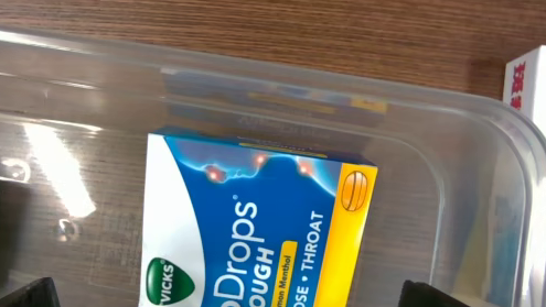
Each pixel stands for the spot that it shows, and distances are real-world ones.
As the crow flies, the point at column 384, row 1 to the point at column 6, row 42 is 20 cm.
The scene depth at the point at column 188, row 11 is 19 cm.
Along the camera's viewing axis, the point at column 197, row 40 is 19 cm out.
